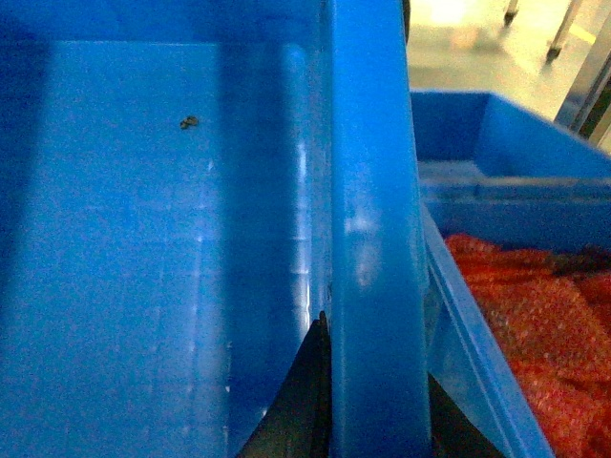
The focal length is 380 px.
**Question:** So how much further back is the surface at (239, 284) than the surface at (311, 405), then?
A. 15.8cm
B. 70.2cm
C. 33.3cm
**Answer:** A

**Question:** What distance separates the surface at (403, 240) from the camera?
A. 4.3cm
B. 6.8cm
**Answer:** B

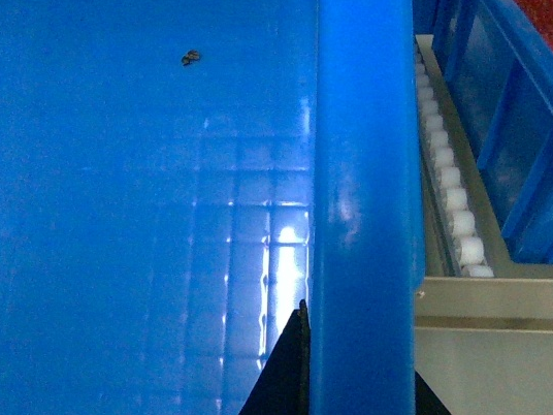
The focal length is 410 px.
**Question:** So how much further back is the surface at (476, 72) than the surface at (32, 177), then?
A. 14.6cm
B. 23.3cm
**Answer:** B

**Question:** What distance separates the surface at (69, 247) from the camera?
A. 15.8cm
B. 23.8cm
**Answer:** B

